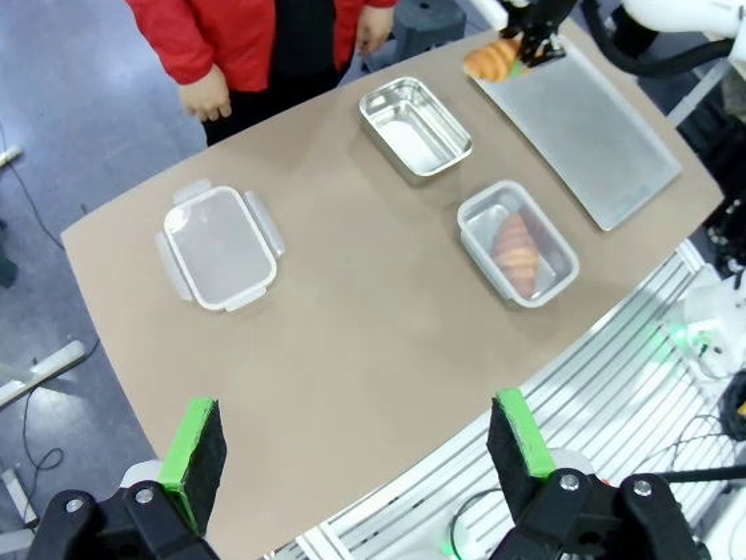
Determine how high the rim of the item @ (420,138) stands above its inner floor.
5.1 cm
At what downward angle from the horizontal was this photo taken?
70°
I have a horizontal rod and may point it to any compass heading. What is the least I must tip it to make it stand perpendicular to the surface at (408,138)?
90°
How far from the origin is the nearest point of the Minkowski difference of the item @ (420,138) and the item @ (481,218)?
6.2 cm
